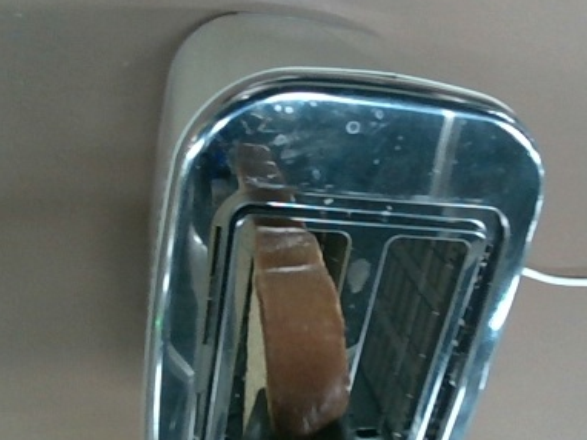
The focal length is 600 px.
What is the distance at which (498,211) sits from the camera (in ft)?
0.762

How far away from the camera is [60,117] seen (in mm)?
366

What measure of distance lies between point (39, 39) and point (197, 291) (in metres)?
0.206

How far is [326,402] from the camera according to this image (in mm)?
134

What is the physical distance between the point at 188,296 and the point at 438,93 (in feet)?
0.393

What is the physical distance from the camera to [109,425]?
0.470m

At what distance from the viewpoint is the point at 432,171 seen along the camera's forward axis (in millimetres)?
219

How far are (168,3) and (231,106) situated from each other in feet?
0.588

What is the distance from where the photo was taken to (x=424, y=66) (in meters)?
0.394

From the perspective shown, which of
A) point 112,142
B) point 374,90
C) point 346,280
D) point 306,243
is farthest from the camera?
point 112,142

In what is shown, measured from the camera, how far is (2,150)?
0.368 m

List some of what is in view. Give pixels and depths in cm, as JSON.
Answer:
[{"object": "dark crust", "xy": [298, 331], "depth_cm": 13.5}]

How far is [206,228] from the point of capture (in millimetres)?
215

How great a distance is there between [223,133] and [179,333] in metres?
0.081

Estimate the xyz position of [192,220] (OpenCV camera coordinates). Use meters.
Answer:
(-0.035, 0.000, 0.213)

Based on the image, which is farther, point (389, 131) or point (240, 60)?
point (240, 60)

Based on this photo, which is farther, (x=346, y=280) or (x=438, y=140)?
(x=346, y=280)

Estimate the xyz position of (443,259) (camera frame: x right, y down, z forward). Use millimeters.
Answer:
(67, 17, 261)
